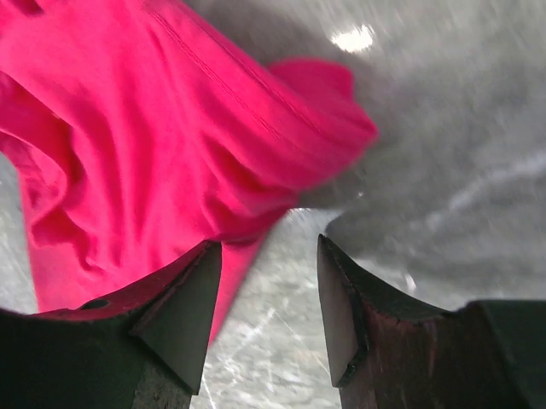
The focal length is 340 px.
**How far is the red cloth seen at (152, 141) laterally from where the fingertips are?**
5.6 cm to the left

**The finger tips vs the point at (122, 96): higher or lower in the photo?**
Lower

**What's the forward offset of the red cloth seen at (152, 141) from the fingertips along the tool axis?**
About 4.3 cm

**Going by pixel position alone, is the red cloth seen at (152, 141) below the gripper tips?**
No

